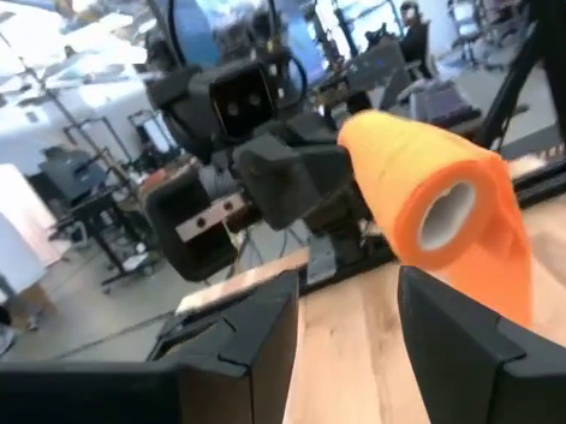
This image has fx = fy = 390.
**Locate the orange roll and estimate the distance from the camera (cm).**
(441, 213), 13.1 cm

**What's the length of the vector from the spot at (364, 63) to the spot at (172, 297) in cm? Tell me briefly.**
246.8 cm or so.

**Which of the spot at (130, 151) and the spot at (232, 95) is at the front, depth-wise? Tell me briefly.**
Closer: the spot at (232, 95)

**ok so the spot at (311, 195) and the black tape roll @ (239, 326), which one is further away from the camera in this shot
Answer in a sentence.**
I can't spot any black tape roll.

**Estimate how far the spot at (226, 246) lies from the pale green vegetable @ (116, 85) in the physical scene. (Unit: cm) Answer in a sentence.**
No pale green vegetable in view, so I can't say.

